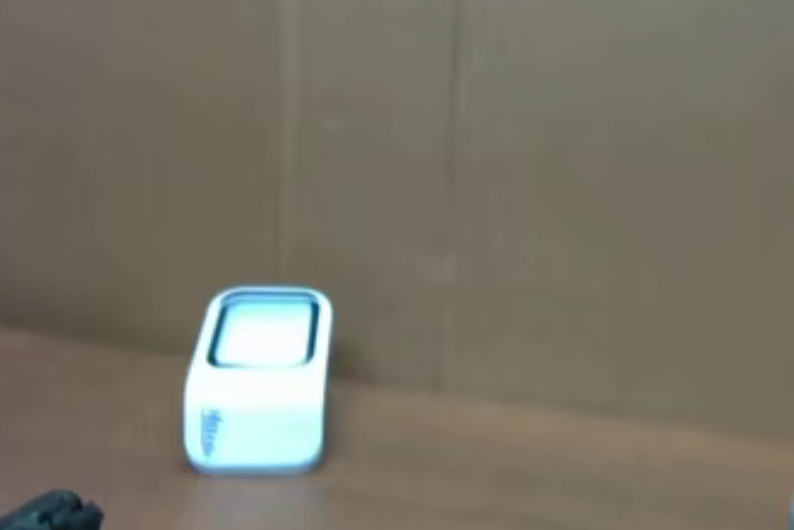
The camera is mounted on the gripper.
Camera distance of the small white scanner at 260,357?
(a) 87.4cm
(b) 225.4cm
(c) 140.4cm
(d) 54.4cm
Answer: d
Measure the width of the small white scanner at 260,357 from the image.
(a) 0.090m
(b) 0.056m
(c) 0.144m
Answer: a
